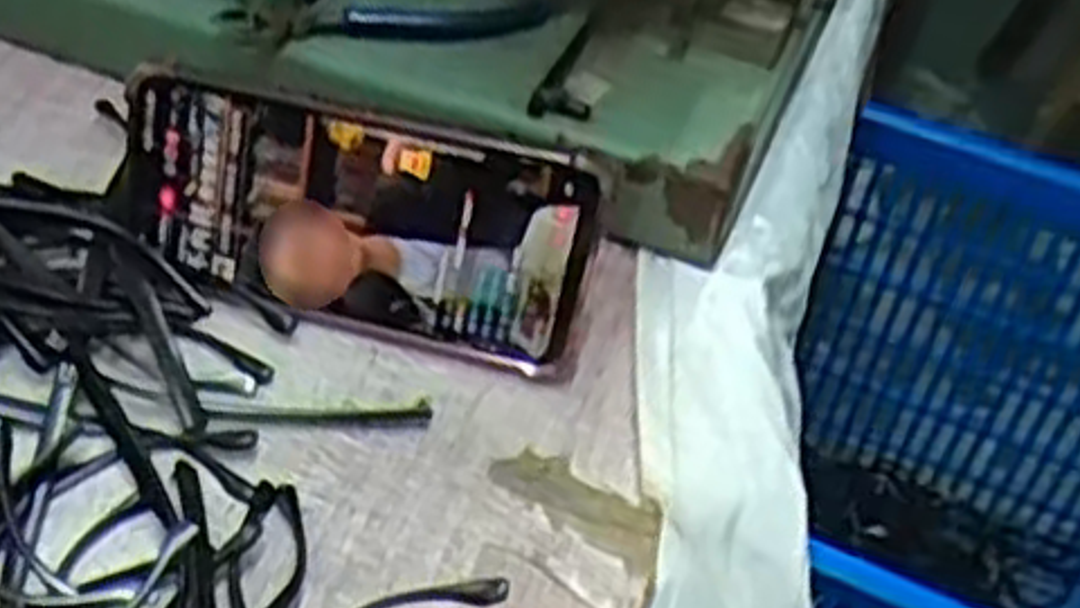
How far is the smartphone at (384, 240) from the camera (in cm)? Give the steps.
Edges: (118, 170), (585, 274)
Physical span across the view: about 16.1 cm
Apparent span = sqrt((585 - 118)^2 + (274 - 170)^2) = 478 px
Focal length: about 1460 px
Depth = focal length * physical span / apparent span = 1460 * 16.1 / 478 = 49.2 cm
